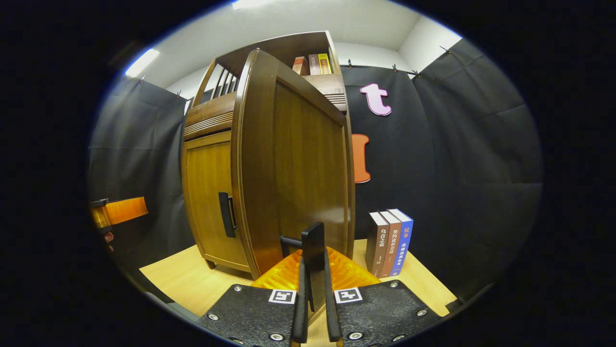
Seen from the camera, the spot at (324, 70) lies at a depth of 51 centimeters.
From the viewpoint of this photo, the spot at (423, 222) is 81 centimeters away.
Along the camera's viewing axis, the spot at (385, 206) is 88 centimeters out.
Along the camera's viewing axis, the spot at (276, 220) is 16 centimeters out.
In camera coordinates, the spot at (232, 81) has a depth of 78 centimeters.
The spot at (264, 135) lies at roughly 15 centimeters from the camera.
